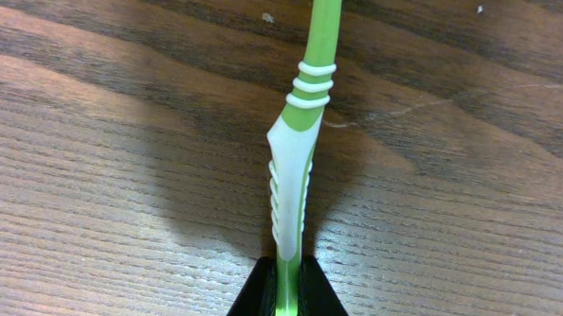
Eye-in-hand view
Input: depth of the surface at (467, 115)
A. 3.1 inches B. 6.4 inches
Output: A
Input: Which is farther away in this picture, the surface at (450, 255) or the surface at (307, 289)?
A. the surface at (307, 289) B. the surface at (450, 255)
Output: B
Input: Farther one, the surface at (49, 244) or the surface at (208, 37)?
A. the surface at (208, 37) B. the surface at (49, 244)
Output: B
Input: distance the surface at (555, 160) and the green-and-white toothbrush at pixel (294, 197)
A. 2.8 inches B. 1.5 inches
Output: A
Input: How far back from the lens is the green-and-white toothbrush at pixel (294, 197)?
A. 3.2 inches B. 1.5 inches C. 6.6 inches D. 0.7 inches
Output: A
